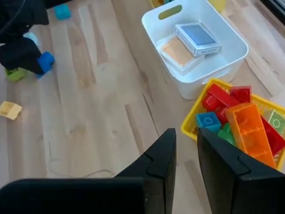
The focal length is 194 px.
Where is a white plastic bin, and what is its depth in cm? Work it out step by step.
Pixel: (220, 35)
Edge pixels: (161, 61), (229, 25)
Apparent size = sqrt((229 - 161)**2 + (61 - 25)**2) = 77 px
Actual size ~ 15.4 cm
Distance from the camera = focal length * actual size / apparent size = 194 * 15.4 / 77 = 38.8 cm
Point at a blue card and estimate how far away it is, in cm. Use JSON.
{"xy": [198, 35], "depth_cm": 40.7}
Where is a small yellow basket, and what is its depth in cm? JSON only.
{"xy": [192, 119], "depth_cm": 31.8}
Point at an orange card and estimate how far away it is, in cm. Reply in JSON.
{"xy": [175, 52], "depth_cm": 41.5}
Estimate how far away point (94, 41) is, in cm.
49.3
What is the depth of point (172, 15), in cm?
42.3
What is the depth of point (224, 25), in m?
0.37
